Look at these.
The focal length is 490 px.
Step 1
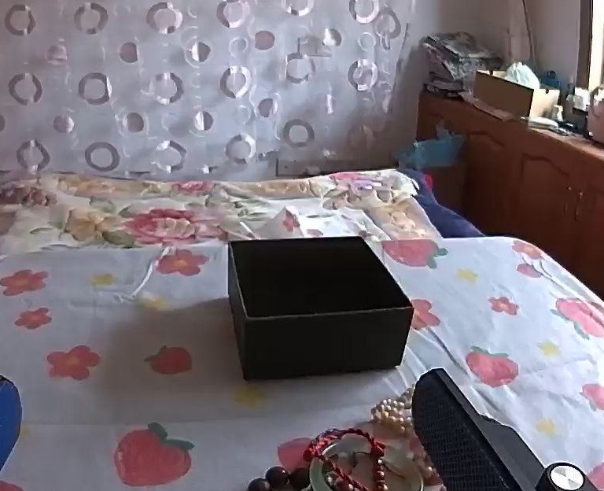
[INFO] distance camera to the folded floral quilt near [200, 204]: 1.39 metres
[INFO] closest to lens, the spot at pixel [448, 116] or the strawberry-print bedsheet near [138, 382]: the strawberry-print bedsheet near [138, 382]
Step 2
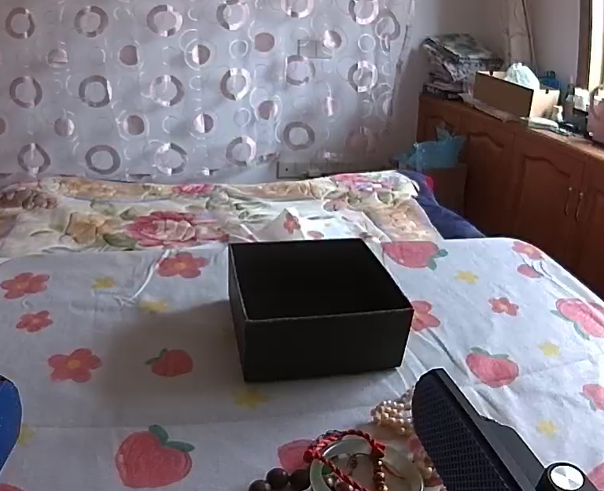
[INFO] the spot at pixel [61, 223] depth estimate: 1.16 metres
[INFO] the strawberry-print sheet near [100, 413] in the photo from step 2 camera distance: 0.30 metres
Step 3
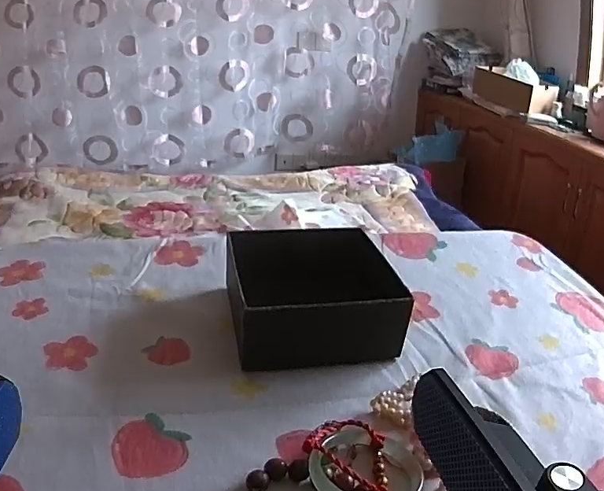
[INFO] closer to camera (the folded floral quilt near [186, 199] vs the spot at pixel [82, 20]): the folded floral quilt near [186, 199]
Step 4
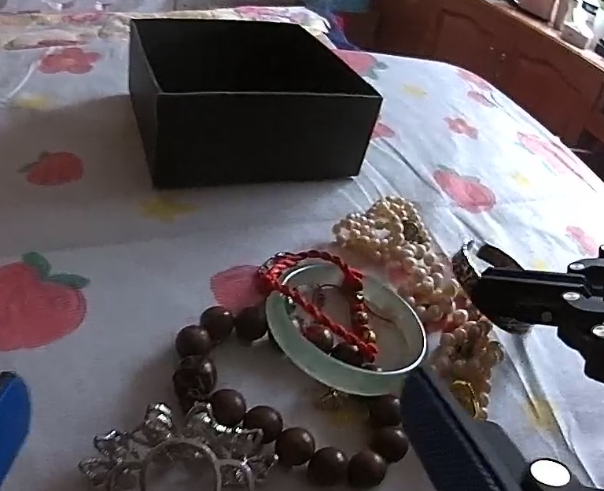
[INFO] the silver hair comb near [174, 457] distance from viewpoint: 0.14 metres
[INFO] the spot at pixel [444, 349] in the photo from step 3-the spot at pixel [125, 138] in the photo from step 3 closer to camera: the spot at pixel [444, 349] in the photo from step 3
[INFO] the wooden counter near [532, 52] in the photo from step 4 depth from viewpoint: 1.34 metres
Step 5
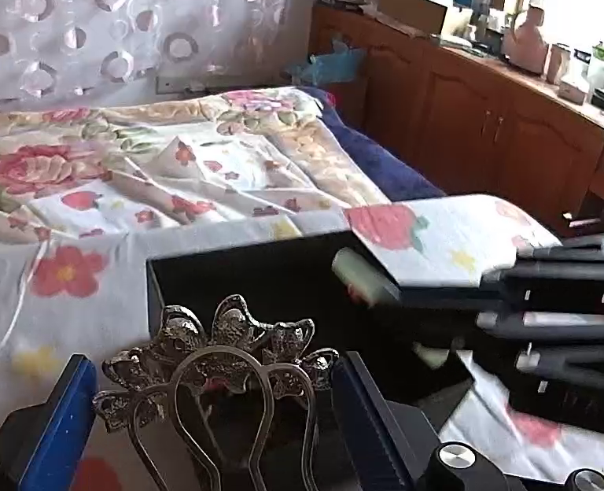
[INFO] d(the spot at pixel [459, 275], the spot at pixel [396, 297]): 0.22 metres
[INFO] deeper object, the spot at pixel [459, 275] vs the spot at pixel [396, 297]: the spot at pixel [459, 275]
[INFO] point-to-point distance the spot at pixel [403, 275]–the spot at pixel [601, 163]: 1.16 metres
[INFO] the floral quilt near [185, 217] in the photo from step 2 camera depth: 1.31 metres
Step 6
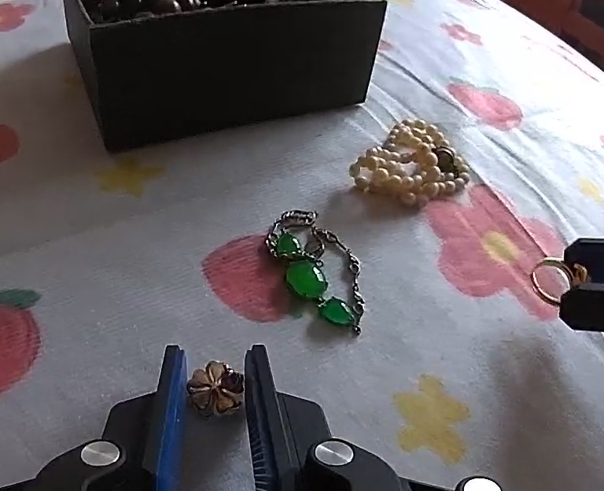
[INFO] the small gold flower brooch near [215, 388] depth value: 0.12 metres
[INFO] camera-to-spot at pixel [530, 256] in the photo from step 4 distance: 0.29 metres
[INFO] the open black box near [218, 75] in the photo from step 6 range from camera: 0.18 metres
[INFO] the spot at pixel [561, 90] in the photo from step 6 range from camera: 0.31 metres
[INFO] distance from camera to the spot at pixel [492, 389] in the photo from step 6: 0.14 metres
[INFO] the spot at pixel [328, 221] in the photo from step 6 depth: 0.18 metres
